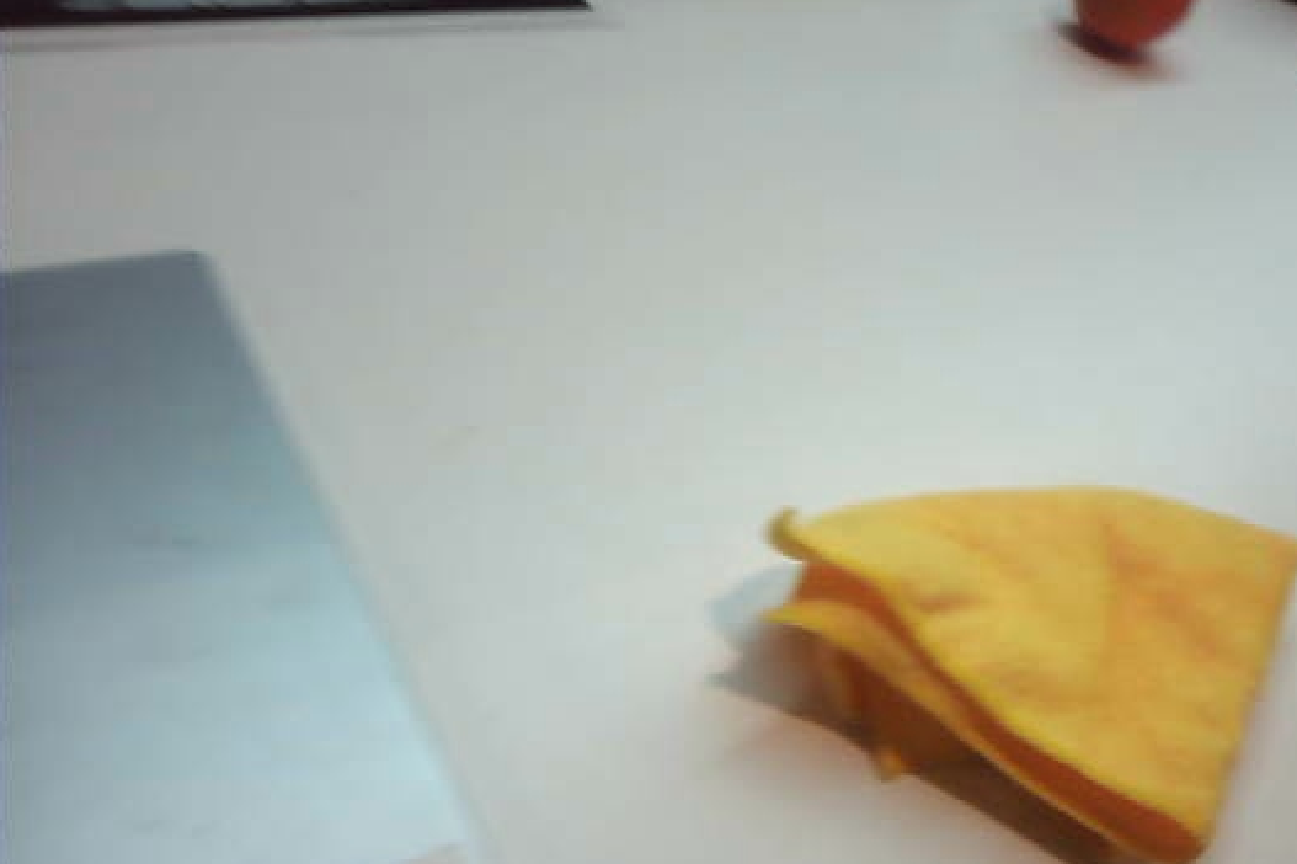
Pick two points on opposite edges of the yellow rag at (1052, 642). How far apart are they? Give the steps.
Actual span ≈ 14.3 cm
Opposite edges: (789, 554), (1249, 708)
Span in pixels = √((1249 − 789)² + (708 − 554)²) = 485 px
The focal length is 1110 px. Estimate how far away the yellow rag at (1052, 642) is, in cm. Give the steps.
Distance from the camera = focal length × actual span / span in pixels = 1110 × 14.3 / 485 = 32.7 cm
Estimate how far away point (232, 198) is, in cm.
42.7
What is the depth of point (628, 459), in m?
0.381
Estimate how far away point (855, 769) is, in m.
0.316
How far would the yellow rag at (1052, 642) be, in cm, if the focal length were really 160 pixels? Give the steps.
Distance from the camera = focal length × actual span / span in pixels = 160 × 14.3 / 485 = 4.7 cm
